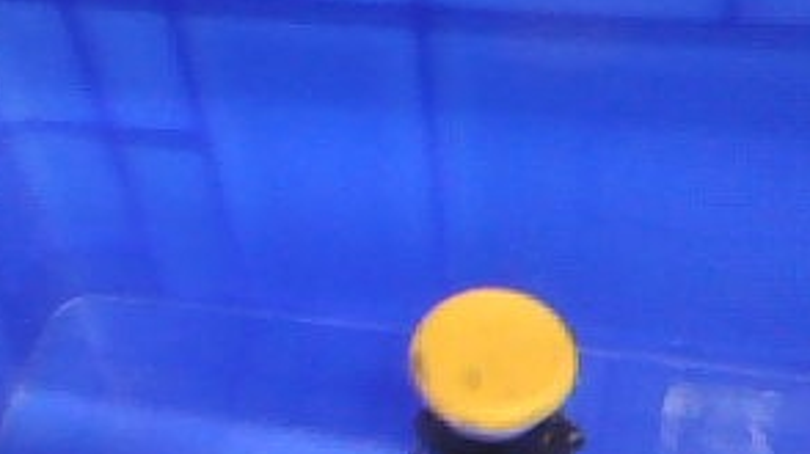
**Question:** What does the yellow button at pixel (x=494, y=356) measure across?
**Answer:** Around 36 mm across.

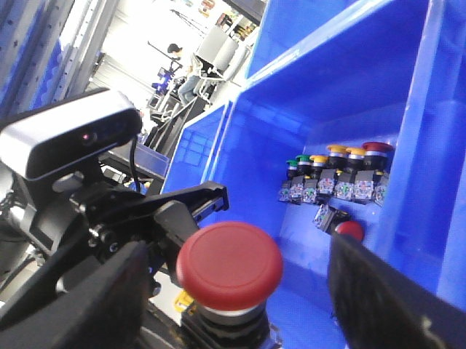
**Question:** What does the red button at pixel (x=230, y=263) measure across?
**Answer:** Around 37 mm across.

